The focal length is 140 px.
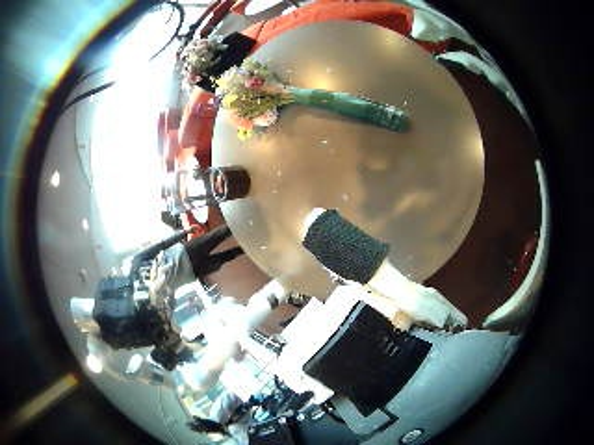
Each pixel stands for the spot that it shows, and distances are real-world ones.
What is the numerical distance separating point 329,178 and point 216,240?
4.679 ft

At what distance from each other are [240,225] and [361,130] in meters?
0.533

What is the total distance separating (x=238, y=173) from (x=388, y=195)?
0.421 m

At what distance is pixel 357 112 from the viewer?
8.03 inches

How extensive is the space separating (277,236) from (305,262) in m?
0.122

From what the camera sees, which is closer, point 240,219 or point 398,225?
point 398,225

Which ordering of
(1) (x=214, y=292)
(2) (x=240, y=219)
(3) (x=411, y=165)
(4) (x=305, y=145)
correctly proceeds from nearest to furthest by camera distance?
(3) (x=411, y=165)
(4) (x=305, y=145)
(2) (x=240, y=219)
(1) (x=214, y=292)

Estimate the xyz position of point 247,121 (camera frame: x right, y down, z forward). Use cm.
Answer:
(-10.5, -23.1, 28.0)

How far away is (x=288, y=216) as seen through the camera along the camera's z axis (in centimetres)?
40.3

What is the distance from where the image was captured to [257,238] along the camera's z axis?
1.735ft

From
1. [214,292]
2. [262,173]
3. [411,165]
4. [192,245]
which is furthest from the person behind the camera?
[214,292]

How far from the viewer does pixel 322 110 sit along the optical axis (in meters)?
0.259

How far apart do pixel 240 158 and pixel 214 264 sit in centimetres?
128.8

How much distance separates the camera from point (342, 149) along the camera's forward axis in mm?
265

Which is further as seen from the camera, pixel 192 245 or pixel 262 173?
pixel 192 245

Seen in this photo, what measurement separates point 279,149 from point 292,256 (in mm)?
325

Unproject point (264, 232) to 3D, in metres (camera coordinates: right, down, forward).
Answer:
(-0.098, 0.047, 0.489)

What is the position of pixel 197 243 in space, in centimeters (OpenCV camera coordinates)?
(-93.1, 24.2, 121.0)

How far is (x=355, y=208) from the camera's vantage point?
28.7cm

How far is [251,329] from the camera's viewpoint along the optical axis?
1.295 ft

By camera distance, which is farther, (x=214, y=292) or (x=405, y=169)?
(x=214, y=292)

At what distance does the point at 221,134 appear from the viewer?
0.491m

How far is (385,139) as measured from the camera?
0.211 m
